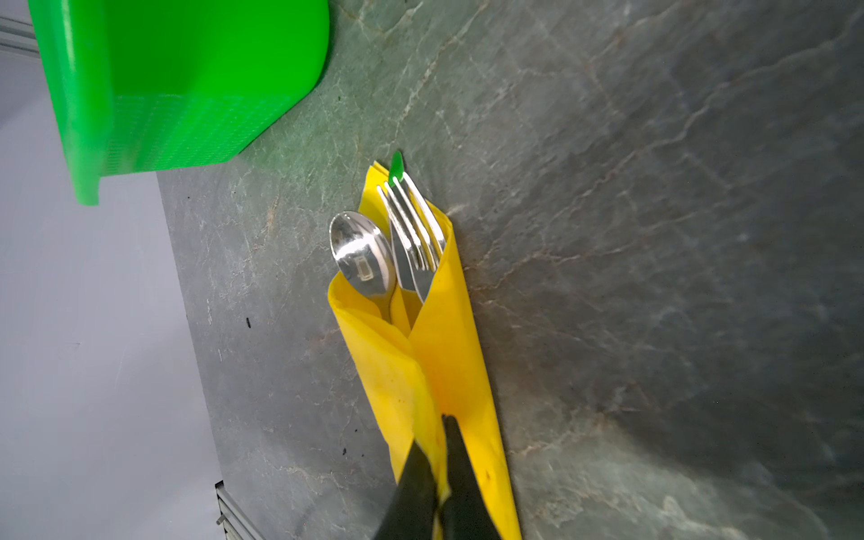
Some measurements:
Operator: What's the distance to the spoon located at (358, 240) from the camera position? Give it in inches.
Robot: 5.8 inches
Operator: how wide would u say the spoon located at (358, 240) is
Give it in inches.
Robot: 1.0 inches
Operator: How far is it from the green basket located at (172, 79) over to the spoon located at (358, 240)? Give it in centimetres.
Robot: 9.4 centimetres
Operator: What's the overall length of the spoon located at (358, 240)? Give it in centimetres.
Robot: 5.0 centimetres
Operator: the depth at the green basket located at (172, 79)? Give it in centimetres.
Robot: 12.2 centimetres
